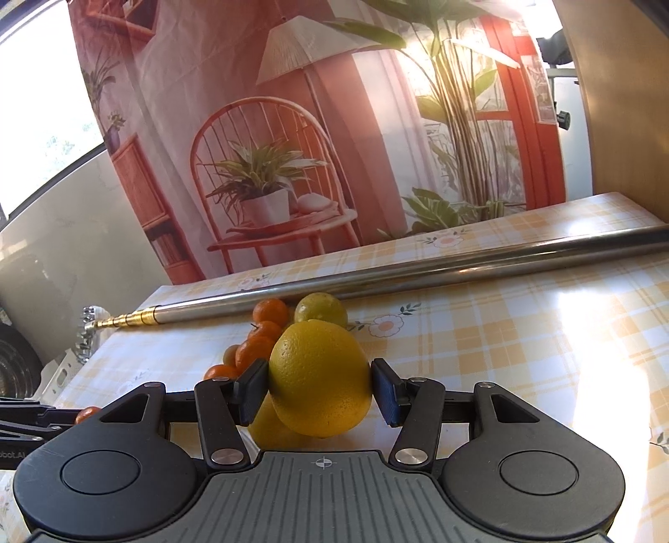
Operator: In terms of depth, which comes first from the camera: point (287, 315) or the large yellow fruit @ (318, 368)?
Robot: Closer: the large yellow fruit @ (318, 368)
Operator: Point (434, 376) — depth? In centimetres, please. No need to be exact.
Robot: 21 centimetres or so.
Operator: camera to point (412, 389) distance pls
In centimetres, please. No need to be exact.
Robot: About 10 centimetres.
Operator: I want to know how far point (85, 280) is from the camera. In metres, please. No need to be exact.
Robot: Depth: 1.11 metres.
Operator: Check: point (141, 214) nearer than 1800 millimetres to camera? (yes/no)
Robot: yes
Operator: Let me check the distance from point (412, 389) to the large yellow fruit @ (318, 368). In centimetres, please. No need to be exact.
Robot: The distance is about 4 centimetres.
